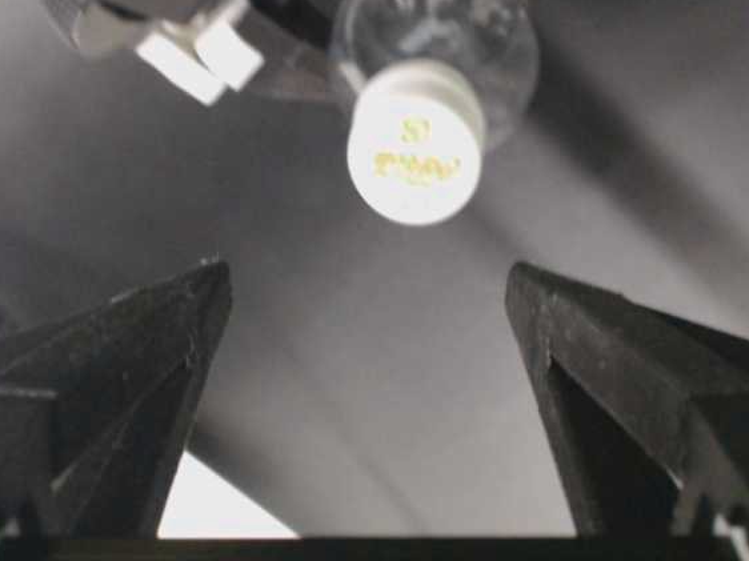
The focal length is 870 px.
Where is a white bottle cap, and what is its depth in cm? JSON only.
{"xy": [419, 121], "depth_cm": 19.7}
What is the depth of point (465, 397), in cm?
47.7
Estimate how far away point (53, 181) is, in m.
0.456
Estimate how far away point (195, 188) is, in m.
0.444
